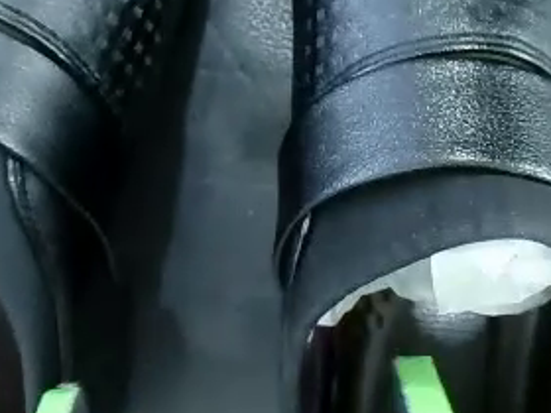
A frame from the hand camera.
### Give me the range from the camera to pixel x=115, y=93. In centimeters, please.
15.5 cm.

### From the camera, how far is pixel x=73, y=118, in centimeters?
14.2 cm.

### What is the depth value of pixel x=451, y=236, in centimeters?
10.9 cm.

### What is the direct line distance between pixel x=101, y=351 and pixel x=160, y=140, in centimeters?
7.1 cm.

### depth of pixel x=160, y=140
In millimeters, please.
219 mm.

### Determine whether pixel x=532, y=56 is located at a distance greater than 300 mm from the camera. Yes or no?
No.

